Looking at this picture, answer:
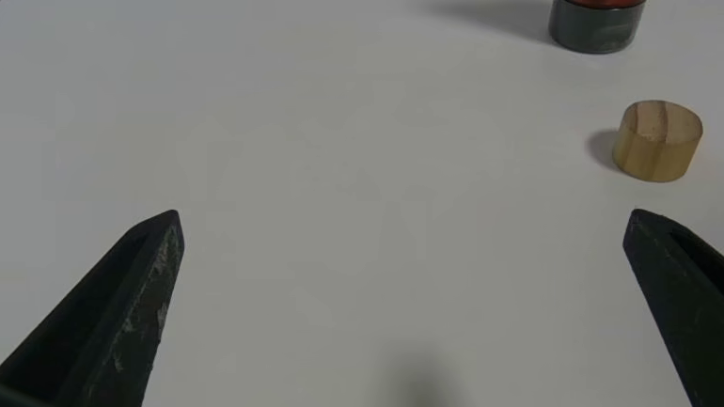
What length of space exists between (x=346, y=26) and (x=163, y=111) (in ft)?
0.405

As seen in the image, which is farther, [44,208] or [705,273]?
[44,208]

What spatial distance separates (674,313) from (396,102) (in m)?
0.223

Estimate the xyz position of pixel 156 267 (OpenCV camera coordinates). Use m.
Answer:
(-0.035, 0.011, 0.101)

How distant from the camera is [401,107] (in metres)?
0.305

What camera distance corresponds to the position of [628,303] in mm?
216

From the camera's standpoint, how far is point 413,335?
20.9 centimetres

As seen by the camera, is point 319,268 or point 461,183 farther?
point 461,183

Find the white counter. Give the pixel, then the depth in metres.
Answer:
(338,181), 0.267 metres

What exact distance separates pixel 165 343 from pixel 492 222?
13.4 centimetres

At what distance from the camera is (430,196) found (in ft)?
0.849

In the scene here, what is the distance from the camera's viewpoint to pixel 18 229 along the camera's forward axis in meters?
0.253

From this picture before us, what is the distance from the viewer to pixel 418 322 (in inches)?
8.36

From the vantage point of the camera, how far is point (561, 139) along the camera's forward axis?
283 millimetres

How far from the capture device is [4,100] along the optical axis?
0.323 m

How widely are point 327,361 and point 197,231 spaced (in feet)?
0.274

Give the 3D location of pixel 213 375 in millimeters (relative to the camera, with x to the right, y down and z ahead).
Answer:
(-50, 58, 200)

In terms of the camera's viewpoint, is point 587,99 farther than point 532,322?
Yes
